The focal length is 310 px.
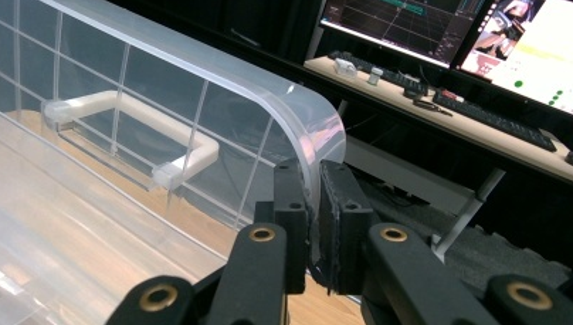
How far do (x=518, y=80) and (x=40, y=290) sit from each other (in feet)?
5.073

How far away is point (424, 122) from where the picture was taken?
0.933 meters

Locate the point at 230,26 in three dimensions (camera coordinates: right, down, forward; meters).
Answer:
(-0.337, -0.817, 1.845)

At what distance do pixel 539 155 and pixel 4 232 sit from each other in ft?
4.171

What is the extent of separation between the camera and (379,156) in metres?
1.567

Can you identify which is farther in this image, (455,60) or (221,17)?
(221,17)

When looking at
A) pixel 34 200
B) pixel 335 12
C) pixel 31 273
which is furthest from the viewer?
pixel 335 12

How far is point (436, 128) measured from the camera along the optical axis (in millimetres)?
909

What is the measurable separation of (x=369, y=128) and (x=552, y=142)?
2.655 feet

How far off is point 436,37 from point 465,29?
4.37 inches

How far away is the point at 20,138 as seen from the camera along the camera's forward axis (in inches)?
11.80

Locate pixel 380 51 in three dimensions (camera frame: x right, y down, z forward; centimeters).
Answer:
(44.5, -52.2, 145.6)

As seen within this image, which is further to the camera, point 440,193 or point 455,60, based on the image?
point 440,193

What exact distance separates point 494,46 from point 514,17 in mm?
109

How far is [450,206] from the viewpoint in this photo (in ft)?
4.904

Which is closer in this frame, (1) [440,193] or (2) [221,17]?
(1) [440,193]

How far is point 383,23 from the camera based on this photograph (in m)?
1.383

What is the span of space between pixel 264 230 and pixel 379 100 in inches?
38.37

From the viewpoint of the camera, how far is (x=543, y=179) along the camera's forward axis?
2.817 feet

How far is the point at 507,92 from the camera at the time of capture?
125.5 centimetres

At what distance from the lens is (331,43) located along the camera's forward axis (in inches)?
60.40

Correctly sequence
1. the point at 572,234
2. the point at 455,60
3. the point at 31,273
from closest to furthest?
the point at 31,273 < the point at 455,60 < the point at 572,234

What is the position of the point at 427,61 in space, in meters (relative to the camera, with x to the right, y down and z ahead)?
(0.621, -0.444, 1.358)
